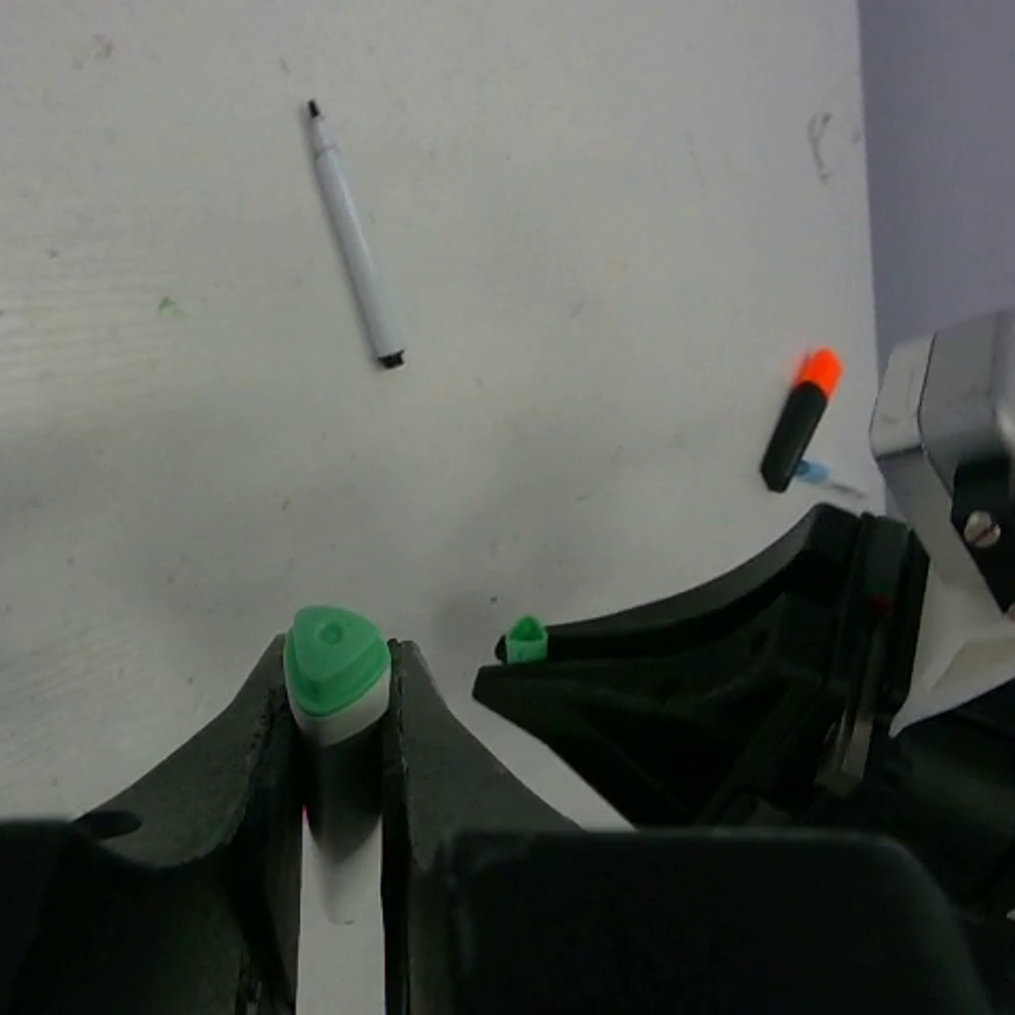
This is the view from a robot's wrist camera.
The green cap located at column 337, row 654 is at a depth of 10 cm.
